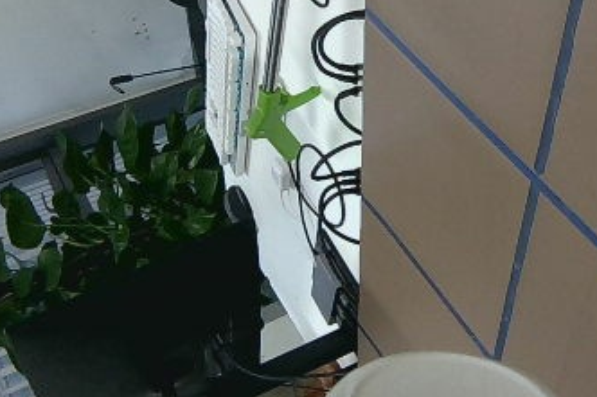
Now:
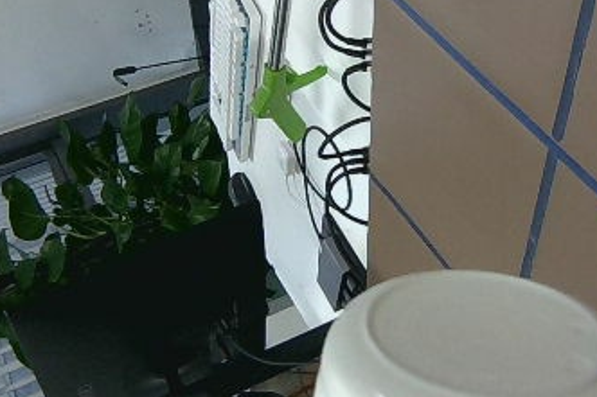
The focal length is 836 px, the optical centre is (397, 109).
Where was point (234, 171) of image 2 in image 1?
[230, 184]
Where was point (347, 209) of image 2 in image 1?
[340, 227]
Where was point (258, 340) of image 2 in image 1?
[252, 355]
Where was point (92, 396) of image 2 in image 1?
out of view
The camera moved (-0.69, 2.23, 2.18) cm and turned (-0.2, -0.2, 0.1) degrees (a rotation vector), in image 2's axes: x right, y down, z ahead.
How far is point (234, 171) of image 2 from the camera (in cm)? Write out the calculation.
Match in image 1: (230, 184)
Lens distortion: small
Corrected for the turn = (230, 184) rotated by (0.2, 0.2, -0.1) degrees = (233, 181)
Parallax in y = 181 - 171 = 10 px
Pixels from centre = 181 - 109 = 72 px
Depth = (focal length * move down - pixels from centre * move ahead) / parallax = (836 * 2.23 - 72 * 2.18) / 10 = (1864.28 - 156.96) / 10 = 1707.32 / 10 = 170.7 cm
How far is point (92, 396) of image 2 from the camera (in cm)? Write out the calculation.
Match in image 1: out of view, so can't triangulate
Depth ≈ 112.3 cm
